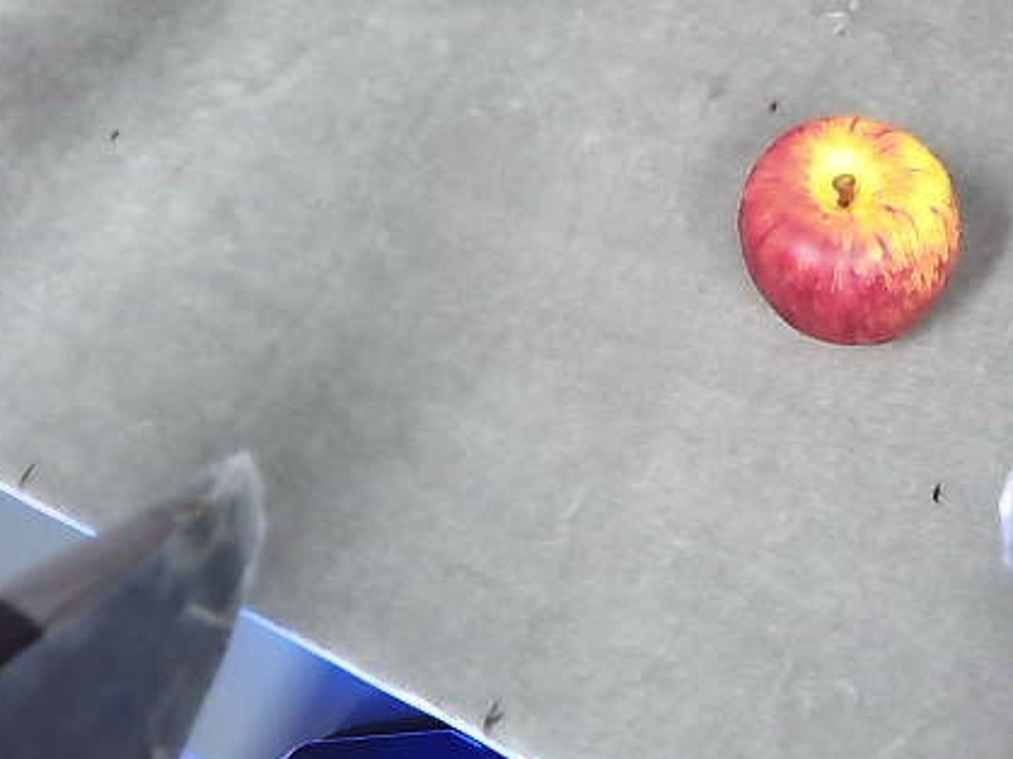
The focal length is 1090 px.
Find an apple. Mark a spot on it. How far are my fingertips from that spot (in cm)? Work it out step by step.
Where the fingertips would meet: pixel (639, 496), depth ≈ 13.4 cm
Apple: pixel (849, 216), depth ≈ 33.9 cm
Forward = object depth - fingertip depth = 33.9 - 13.4 = 20.5 cm
Right of the fingertips ≈ 6.5 cm
Down from the fingertips ≈ -4.8 cm
Distance = √(forward² + right² + down²) = √(20.5² + 6.5² + (-4.8)²) = 22.0 cm
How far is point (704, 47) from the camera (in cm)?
45.5
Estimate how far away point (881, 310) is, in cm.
34.6
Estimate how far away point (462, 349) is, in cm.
42.0
